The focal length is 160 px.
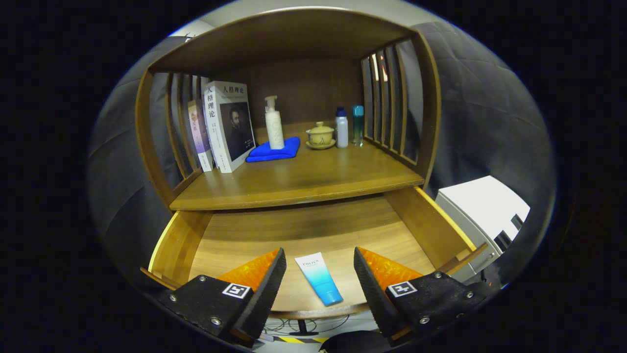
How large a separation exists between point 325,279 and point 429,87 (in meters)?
0.410

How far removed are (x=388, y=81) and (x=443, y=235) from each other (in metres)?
0.404

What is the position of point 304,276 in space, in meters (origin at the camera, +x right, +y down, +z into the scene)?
(-0.023, 0.185, 0.232)

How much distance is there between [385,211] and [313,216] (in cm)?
17.1

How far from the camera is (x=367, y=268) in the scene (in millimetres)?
102

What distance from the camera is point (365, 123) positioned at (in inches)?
19.36

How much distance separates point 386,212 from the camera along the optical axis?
34.7 cm

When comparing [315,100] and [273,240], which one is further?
[315,100]

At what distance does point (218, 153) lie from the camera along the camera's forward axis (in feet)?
1.096

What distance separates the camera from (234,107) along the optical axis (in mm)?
345

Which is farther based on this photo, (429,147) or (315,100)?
(315,100)

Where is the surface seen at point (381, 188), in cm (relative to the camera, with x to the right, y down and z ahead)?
(10.8, 1.0, 25.9)

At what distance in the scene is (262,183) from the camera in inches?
11.73

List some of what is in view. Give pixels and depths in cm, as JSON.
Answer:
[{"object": "countertop", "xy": [294, 181], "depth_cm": 29.8}, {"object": "white-to-blue tube", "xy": [319, 278], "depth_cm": 21.2}, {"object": "wooden drawer", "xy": [313, 235], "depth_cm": 31.3}, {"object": "open drawer", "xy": [431, 225], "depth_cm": 22.3}]

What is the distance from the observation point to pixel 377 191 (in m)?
0.260

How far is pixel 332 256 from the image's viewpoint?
266 millimetres

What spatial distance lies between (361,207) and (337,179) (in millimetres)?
128
